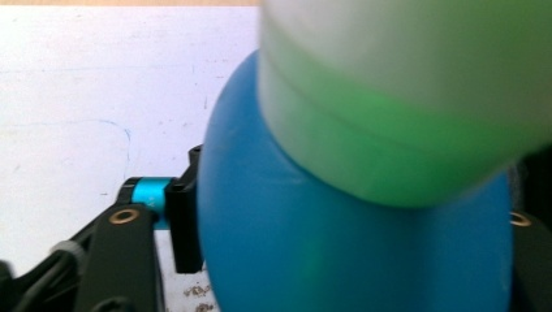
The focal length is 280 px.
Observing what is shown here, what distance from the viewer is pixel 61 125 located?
0.804ft

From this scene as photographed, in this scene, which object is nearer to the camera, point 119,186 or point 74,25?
point 119,186

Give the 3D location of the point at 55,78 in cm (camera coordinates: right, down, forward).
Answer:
(-21.7, -7.6, 27.5)

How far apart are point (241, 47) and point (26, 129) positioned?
216 millimetres

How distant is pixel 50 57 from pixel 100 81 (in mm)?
69

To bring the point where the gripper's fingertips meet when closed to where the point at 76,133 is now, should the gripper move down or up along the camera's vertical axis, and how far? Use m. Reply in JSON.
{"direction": "up", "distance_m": 0.027}

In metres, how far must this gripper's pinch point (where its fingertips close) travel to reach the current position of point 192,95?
0.196

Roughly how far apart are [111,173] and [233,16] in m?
0.244

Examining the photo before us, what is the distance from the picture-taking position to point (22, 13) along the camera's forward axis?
12.92 inches

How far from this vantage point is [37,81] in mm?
272

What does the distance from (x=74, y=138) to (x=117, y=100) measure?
0.051 meters

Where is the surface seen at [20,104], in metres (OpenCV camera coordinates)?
(-0.232, -0.047, 0.254)

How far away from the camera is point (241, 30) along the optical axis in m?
0.338

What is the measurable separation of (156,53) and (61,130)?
12.3cm

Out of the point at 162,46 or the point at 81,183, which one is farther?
the point at 162,46

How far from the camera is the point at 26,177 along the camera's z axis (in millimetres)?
215

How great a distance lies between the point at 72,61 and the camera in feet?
0.953

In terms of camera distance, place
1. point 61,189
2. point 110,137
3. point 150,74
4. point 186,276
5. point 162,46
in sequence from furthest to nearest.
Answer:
point 162,46 > point 150,74 > point 110,137 > point 61,189 > point 186,276

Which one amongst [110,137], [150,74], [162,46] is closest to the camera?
[110,137]

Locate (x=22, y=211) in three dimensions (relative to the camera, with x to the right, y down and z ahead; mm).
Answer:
(-181, 40, 201)

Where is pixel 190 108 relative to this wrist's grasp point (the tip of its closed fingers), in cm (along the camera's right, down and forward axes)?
(-9.0, -5.2, 15.1)

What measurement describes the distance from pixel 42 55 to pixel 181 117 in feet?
0.576

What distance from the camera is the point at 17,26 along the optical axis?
31.4 centimetres

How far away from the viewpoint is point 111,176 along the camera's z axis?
221 mm

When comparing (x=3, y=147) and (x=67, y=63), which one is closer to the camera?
(x=3, y=147)

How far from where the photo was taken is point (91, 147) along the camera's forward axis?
0.770 ft
